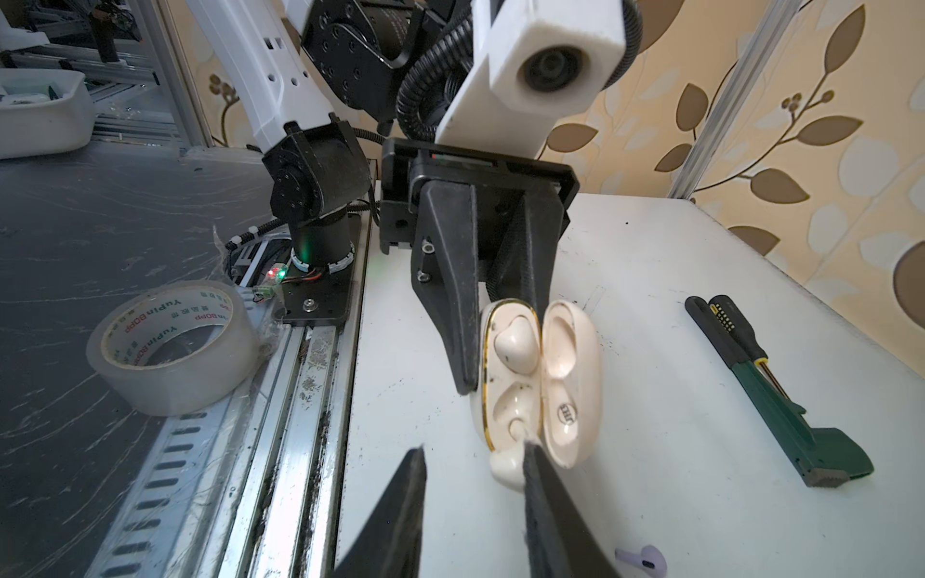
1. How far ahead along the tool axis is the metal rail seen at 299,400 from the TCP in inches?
5.6 inches
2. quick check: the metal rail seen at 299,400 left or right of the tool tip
Left
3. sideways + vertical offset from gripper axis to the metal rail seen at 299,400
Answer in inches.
5.8 inches to the left, then 4.7 inches down
